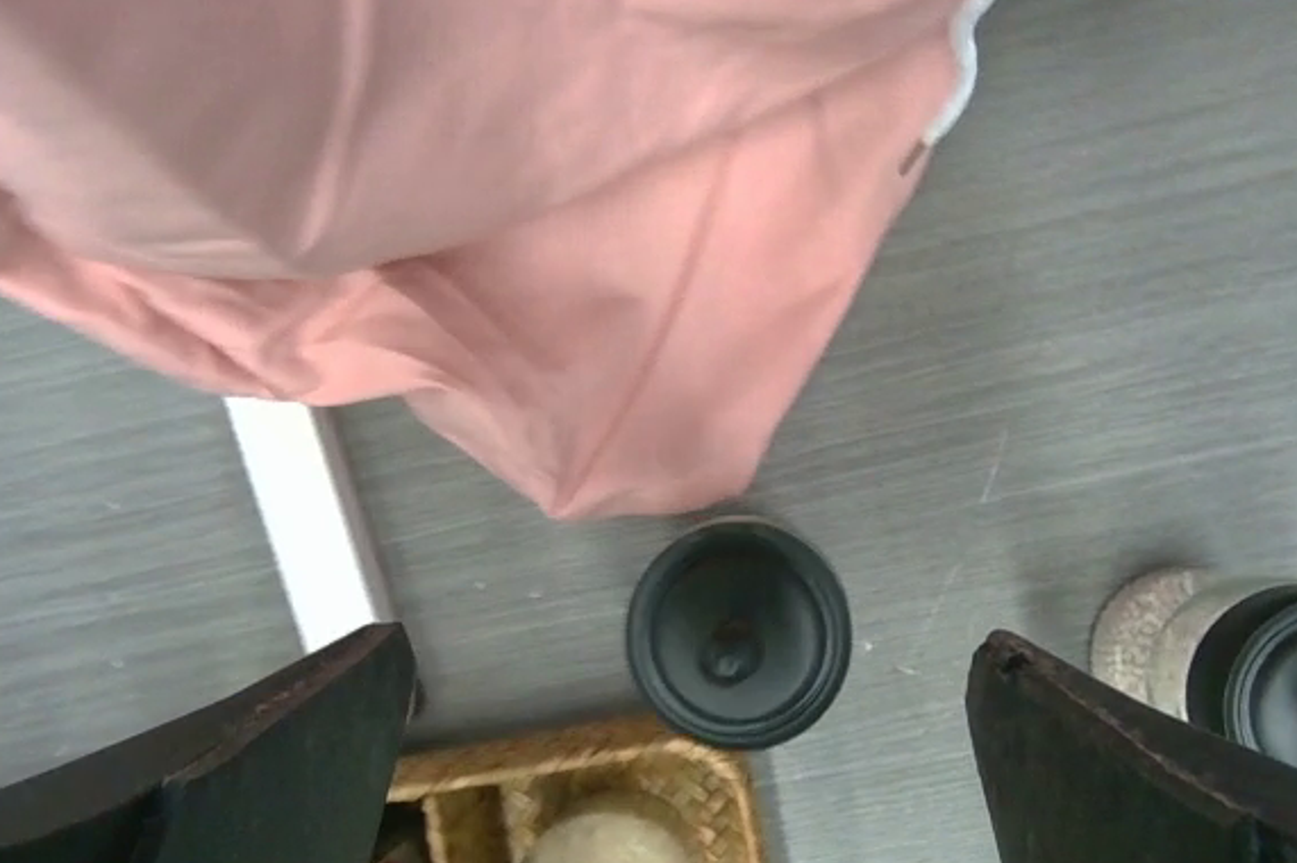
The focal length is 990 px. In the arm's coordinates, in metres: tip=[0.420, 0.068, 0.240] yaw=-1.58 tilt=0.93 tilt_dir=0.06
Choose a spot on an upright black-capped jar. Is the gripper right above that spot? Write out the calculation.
Upright black-capped jar: at (739, 632)
Spot straight below the gripper: (723, 617)
Error right in the image ≈ 0.004 m
Error up in the image ≈ -0.004 m
Image right, in the arm's axes = (cos(yaw), sin(yaw)) = (cos(-1.58), sin(-1.58)) = (-0.009, -1.000)
Image up, in the arm's axes = (-sin(yaw), cos(yaw)) = (1.000, -0.009)
Move = error right × image right + error up × image up = 0.004 × (-0.009, -1.000) + (-0.004) × (1.000, -0.009) = (-0.004, -0.004) m
Goal = tip + move = (0.420, 0.068) + (-0.004, -0.004) = (0.416, 0.064) m
Length of the move = √((-0.004)² + (-0.004)²) = 0.006 m
Lined up (within 0.02 m)? 0.006 < 0.02, so yes
